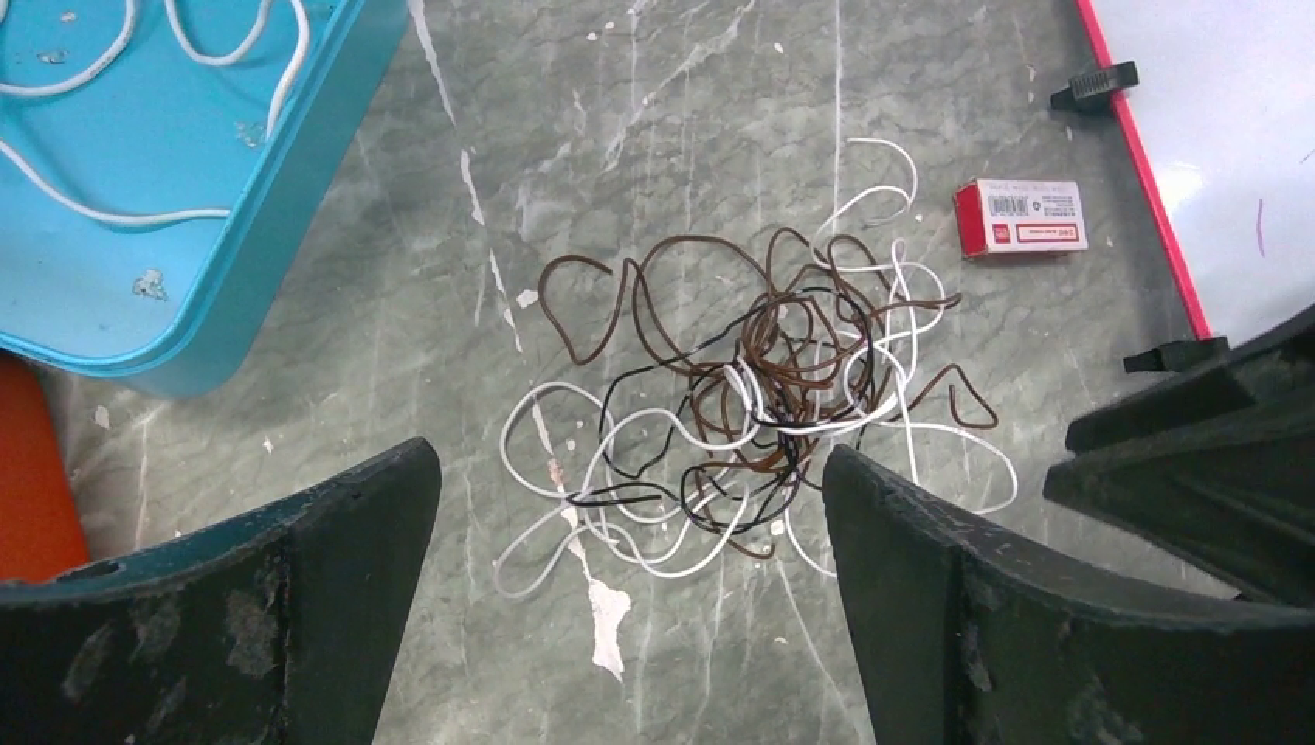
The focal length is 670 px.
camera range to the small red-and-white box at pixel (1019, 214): 34cm
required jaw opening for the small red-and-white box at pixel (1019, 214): 4cm
